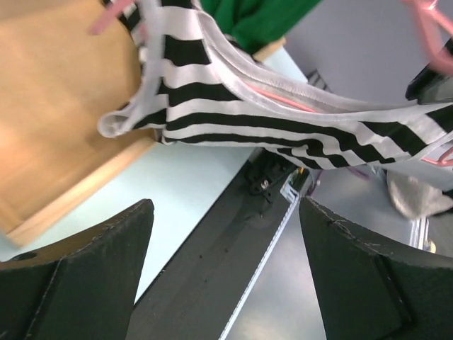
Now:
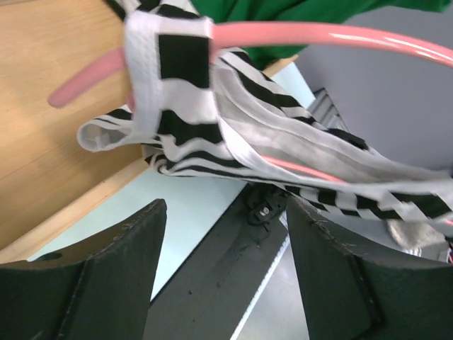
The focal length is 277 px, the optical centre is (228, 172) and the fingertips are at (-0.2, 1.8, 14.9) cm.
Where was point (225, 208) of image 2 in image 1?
[228, 183]
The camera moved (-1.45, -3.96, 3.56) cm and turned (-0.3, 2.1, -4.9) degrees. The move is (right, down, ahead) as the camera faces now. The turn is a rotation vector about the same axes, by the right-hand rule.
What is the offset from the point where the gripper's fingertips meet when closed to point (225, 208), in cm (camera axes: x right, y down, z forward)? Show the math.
In image 1: (228, 183)
Lens distortion: small
With the camera's turn undone = (228, 183) rotated by (0.3, -2.1, 4.9) degrees = (217, 181)
Shift in y = 181 − 208 = -27 px
Pixels from centre = 181 − 172 = 9 px
Depth = (focal length × move down − pixels from centre × move ahead) / shift = (277 × (-3.96) − 9 × 3.56) / (-27) = (-1096.92 − 32.04) / (-27) = -1128.96 / (-27) = 41.8 cm
Right of the camera = (x − centre x) × depth / focal length = (225 − 228) × 41.8 / 277 = -0.5 cm
Down from the camera = (y − centre y) × depth / focal length = (208 − 172) × 41.8 / 277 = 5.4 cm
Offset = (right, down, depth) − fingertips = (-0.5, 5.4, 41.8) − (-0.2, 1.8, 14.9) = (-0.3, 3.6, 26.9) cm
Between the fingers? no
